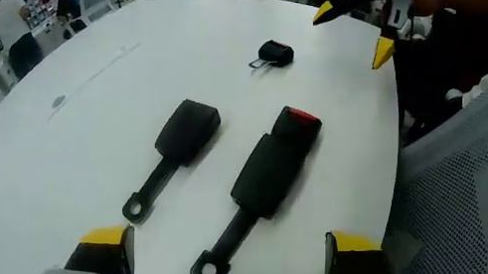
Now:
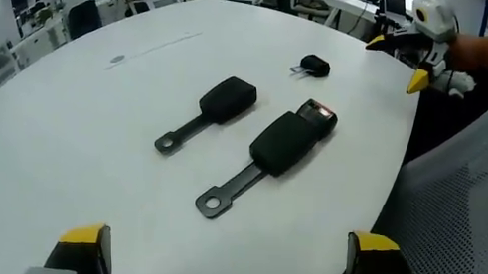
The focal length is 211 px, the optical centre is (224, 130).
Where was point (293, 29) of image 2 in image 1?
[239, 12]
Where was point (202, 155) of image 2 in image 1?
[178, 213]
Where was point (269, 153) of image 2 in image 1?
[255, 195]
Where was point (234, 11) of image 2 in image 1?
[170, 7]
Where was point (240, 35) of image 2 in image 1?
[182, 35]
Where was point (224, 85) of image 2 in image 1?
[179, 116]
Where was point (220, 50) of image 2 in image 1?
[163, 61]
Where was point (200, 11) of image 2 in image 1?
[135, 16]
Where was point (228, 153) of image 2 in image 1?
[207, 202]
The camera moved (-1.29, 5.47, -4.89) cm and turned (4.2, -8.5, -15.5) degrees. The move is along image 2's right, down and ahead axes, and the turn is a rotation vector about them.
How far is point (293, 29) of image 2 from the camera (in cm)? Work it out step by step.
In image 1: (239, 12)
Lens distortion: too large to triangulate
Depth by eye ≈ 56.5 cm
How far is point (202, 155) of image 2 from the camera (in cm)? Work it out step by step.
In image 1: (178, 213)
Lens distortion: too large to triangulate
Depth by eye ≈ 23.8 cm
